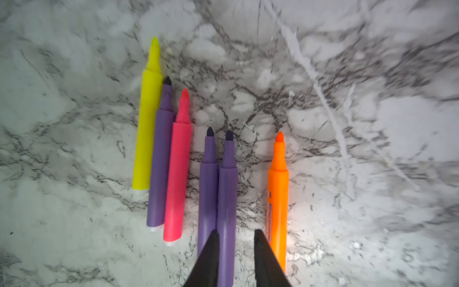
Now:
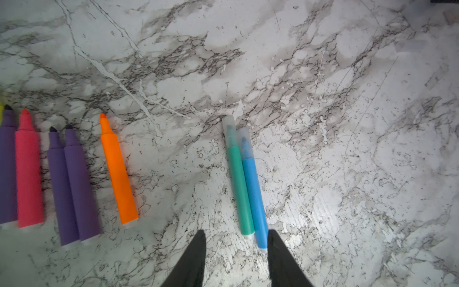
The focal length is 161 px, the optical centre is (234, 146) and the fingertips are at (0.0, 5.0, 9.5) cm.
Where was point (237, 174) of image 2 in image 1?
out of view
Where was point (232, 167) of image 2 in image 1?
out of view
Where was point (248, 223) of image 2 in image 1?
out of view
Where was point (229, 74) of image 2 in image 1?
out of view
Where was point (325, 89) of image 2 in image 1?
out of view
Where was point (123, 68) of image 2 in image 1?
[331, 52]
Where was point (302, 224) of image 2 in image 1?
out of view
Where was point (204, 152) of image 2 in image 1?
[417, 257]
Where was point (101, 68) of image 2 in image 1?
[292, 45]
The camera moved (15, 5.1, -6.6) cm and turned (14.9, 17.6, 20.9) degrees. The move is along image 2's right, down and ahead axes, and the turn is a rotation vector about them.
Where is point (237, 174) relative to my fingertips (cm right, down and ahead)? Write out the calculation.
Same point in image 1: out of view, so can't triangulate
Estimated depth: about 18.5 cm
Right of the camera = (x - centre x) * depth / focal length = (237 - 234) * 18.5 / 161 = 0.3 cm
Down from the camera = (y - centre y) * depth / focal length = (174 - 146) * 18.5 / 161 = 3.2 cm
Offset = (right, down, depth) - fingertips = (0.3, 3.2, 18.5) - (0.0, 5.0, 9.5) = (0.3, -1.8, 9.0) cm
Would the fingertips close on that exact spot? no
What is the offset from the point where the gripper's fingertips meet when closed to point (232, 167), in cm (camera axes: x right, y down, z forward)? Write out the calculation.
Same point in image 1: out of view, so can't triangulate
Estimated depth: about 18.7 cm
Right of the camera = (x - centre x) * depth / focal length = (232 - 234) * 18.7 / 161 = -0.2 cm
Down from the camera = (y - centre y) * depth / focal length = (167 - 146) * 18.7 / 161 = 2.4 cm
Offset = (right, down, depth) - fingertips = (-0.2, 2.4, 18.7) - (0.0, 5.0, 9.5) = (-0.2, -2.6, 9.2) cm
Would the fingertips close on that exact spot? no
